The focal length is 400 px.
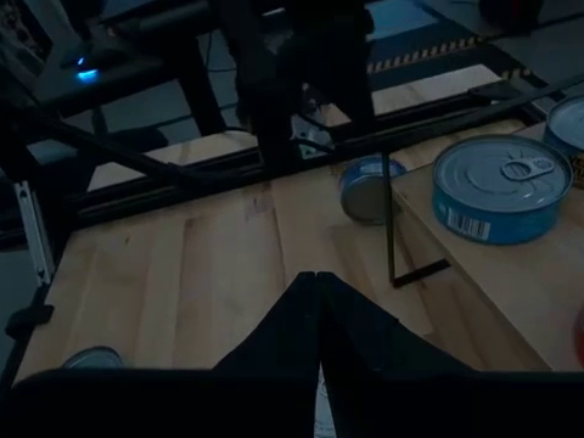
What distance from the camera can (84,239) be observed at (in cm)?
60.4

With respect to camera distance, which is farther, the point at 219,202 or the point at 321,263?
the point at 219,202

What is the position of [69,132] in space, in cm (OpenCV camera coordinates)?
(-30.0, -11.7, 52.0)

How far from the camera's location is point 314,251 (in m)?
0.494

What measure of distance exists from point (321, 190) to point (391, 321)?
0.505 m

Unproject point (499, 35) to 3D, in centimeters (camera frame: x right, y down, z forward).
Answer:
(134.1, -118.5, 259.0)

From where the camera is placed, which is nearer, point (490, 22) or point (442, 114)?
point (442, 114)

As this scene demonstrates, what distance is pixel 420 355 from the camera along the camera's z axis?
6.2 centimetres

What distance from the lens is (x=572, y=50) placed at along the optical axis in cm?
237.1

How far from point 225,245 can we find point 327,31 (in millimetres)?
327

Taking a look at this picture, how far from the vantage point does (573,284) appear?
0.246 metres

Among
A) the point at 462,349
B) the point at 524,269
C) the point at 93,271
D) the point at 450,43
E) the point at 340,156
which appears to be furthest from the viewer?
the point at 450,43

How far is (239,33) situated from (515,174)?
1.259 feet

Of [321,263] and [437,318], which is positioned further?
[321,263]

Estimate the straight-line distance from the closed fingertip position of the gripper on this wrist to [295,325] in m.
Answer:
0.038

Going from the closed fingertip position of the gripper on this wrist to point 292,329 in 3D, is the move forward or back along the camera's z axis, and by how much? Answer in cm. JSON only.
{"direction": "back", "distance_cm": 3.8}

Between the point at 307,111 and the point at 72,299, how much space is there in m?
0.451

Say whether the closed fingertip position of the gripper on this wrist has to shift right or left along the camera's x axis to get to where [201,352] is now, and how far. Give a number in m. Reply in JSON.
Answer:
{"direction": "left", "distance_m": 0.105}

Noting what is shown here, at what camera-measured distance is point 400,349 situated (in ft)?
0.211

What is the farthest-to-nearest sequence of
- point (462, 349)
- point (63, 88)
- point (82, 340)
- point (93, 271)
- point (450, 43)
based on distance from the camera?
1. point (450, 43)
2. point (63, 88)
3. point (93, 271)
4. point (82, 340)
5. point (462, 349)

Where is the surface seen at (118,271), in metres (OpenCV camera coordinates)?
(-0.240, 0.073, 0.536)

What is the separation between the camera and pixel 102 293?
0.511m

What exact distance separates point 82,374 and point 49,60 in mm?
1352

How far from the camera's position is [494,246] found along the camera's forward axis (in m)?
0.282

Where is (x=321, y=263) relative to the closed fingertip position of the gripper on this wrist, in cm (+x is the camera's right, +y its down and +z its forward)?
(2.9, 3.4, 36.8)

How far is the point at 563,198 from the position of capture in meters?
0.291

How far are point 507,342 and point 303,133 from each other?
387 mm
